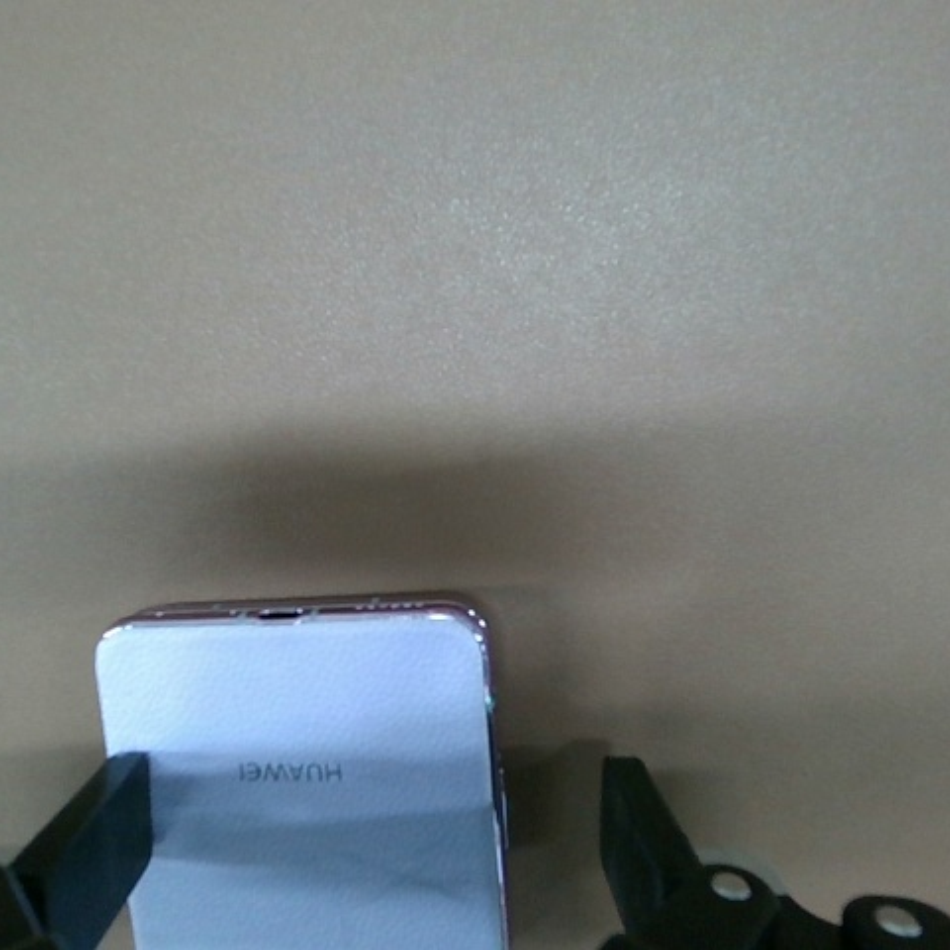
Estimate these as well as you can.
Input: Does the pale lilac phone at (297, 762) appear on the right-hand side relative to the gripper?
(A) Yes
(B) No
Output: (B)
Input: In the picture from the camera on the wrist, what's the up/down difference between the pale lilac phone at (297, 762) and the gripper's direction line, in m?
Output: up by 0.013 m
